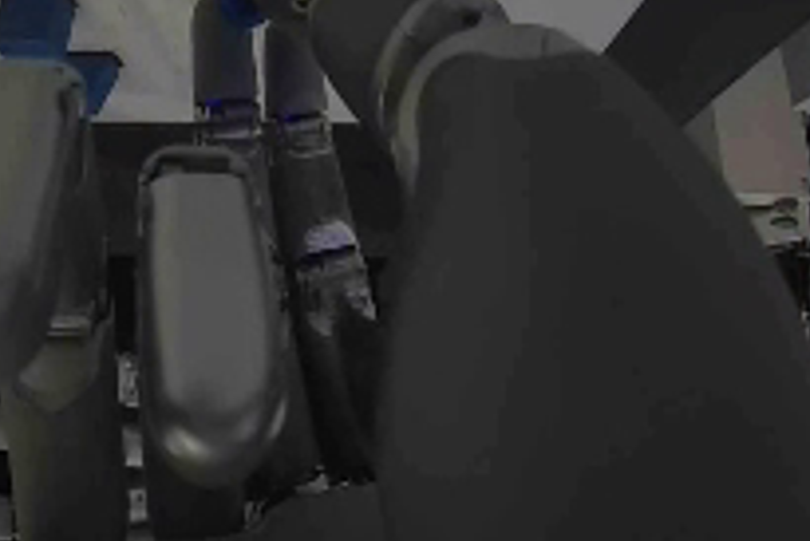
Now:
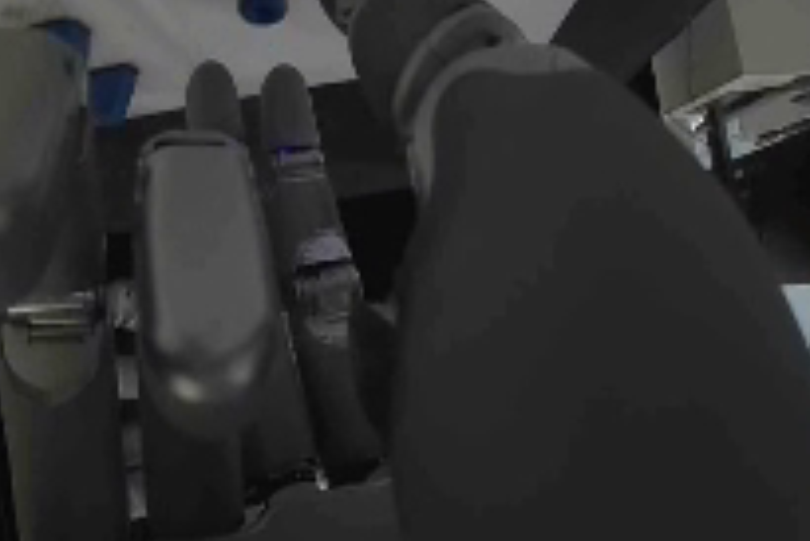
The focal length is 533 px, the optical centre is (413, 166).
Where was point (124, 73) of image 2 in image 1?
[107, 61]
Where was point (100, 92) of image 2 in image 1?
[79, 77]
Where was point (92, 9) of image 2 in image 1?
out of view
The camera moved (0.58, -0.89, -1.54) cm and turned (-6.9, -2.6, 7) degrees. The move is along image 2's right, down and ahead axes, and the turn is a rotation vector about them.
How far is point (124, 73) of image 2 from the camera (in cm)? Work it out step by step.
Match in image 1: (107, 61)
Lens distortion: too large to triangulate
Depth: about 18.8 cm
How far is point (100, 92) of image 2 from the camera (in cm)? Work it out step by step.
Match in image 1: (79, 77)
Lens distortion: too large to triangulate
Depth: about 18.6 cm
